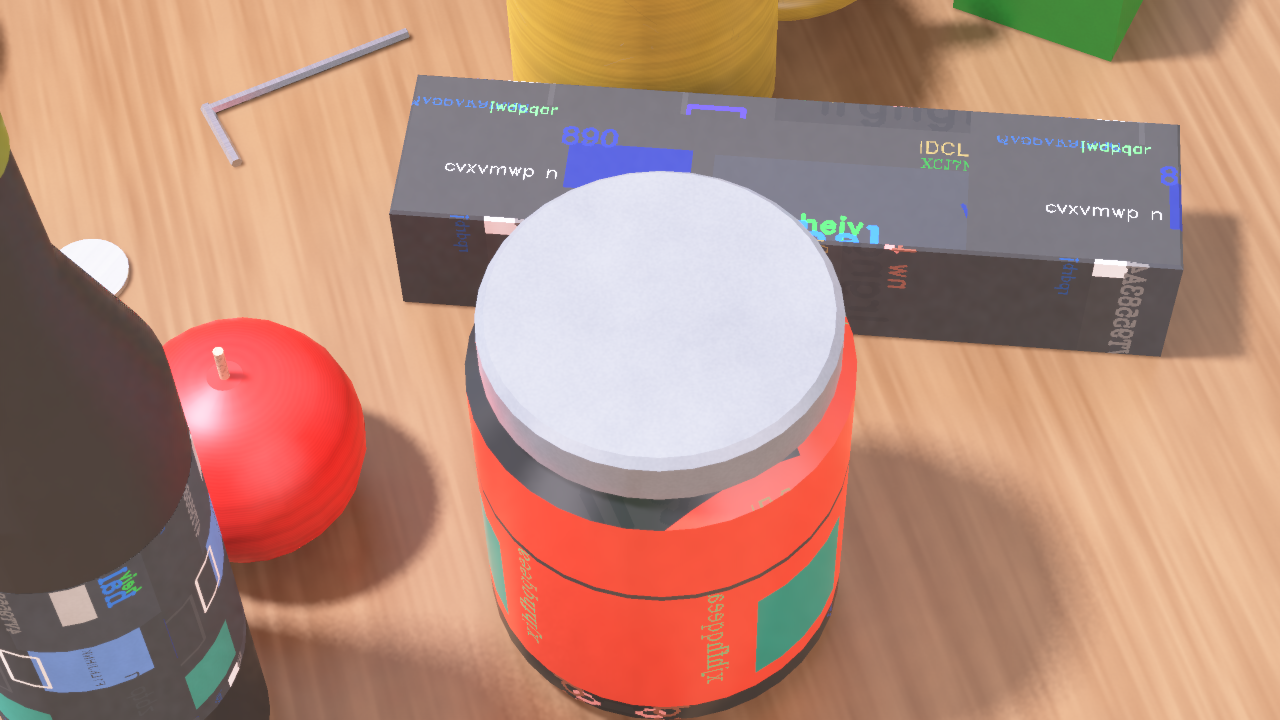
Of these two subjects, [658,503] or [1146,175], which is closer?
[658,503]

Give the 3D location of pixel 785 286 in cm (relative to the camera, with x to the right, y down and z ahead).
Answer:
(3.1, -1.6, 53.9)

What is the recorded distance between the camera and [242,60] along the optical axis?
0.731 metres

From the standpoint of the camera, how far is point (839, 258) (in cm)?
64.3

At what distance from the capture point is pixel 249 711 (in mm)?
586

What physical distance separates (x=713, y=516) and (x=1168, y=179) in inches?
7.41

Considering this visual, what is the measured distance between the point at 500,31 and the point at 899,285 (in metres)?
0.158

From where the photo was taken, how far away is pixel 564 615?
57.1 centimetres

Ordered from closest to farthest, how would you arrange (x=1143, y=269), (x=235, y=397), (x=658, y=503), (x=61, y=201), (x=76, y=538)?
1. (x=76, y=538)
2. (x=658, y=503)
3. (x=235, y=397)
4. (x=1143, y=269)
5. (x=61, y=201)

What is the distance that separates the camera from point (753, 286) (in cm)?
53.9

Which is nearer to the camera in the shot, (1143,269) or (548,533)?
(548,533)

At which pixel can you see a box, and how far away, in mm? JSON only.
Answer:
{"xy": [854, 178], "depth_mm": 650}

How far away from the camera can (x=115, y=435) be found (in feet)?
1.571

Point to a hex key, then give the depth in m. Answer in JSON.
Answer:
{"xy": [284, 82], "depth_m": 0.723}

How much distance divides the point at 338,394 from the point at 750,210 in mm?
121

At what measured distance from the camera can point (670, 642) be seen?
1.863 ft

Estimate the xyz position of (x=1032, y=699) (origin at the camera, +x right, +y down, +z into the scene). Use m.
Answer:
(0.095, 0.082, 0.607)

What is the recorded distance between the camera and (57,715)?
541 millimetres

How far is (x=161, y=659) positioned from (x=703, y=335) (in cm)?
13.5
